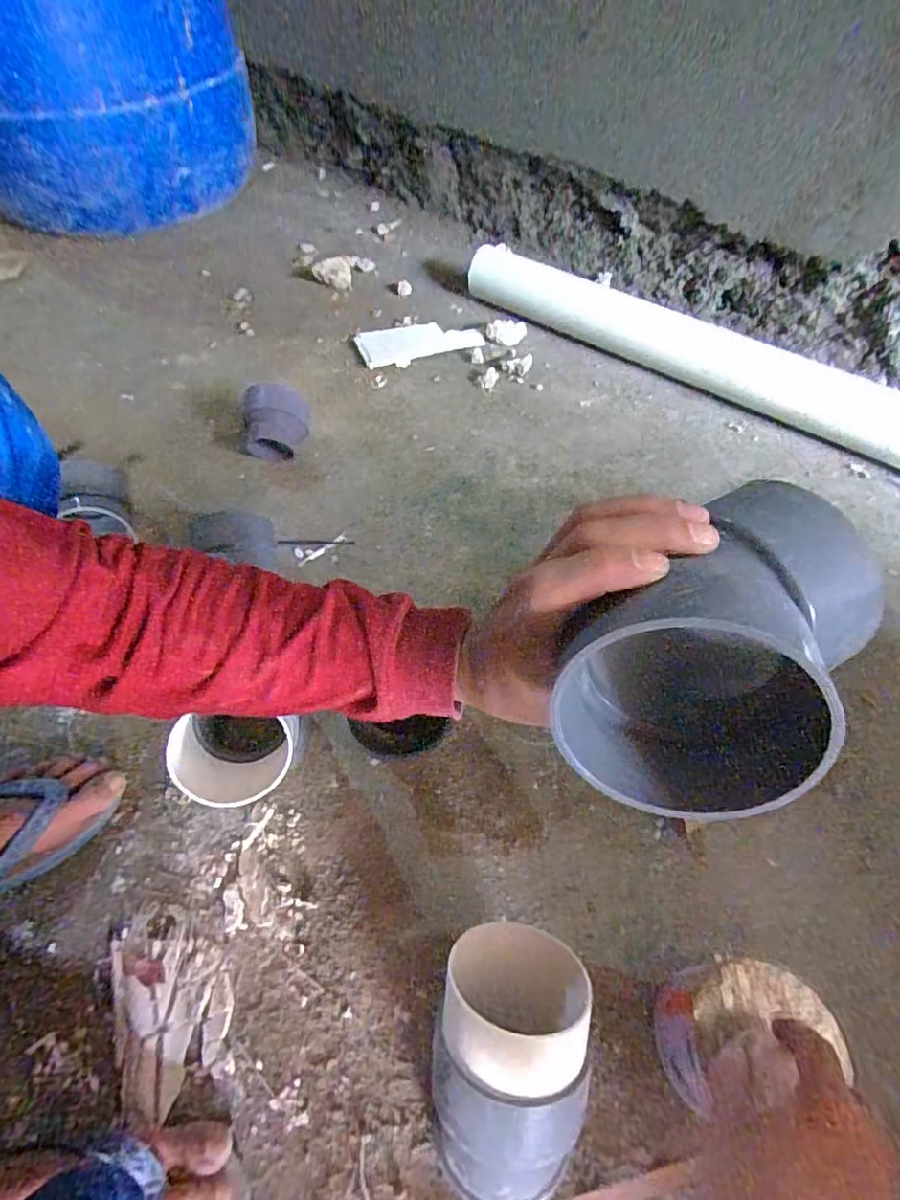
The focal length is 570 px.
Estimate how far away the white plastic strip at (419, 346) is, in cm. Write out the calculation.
Edges: (358, 354), (482, 335)
True size: about 22.2 cm
Size in the image = sqrt((482 - 358)^2 + (354 - 335)^2) = 125 px
Distance from the camera = focal length * true size / size in the image = 570 * 22.2 / 125 = 101.2 cm
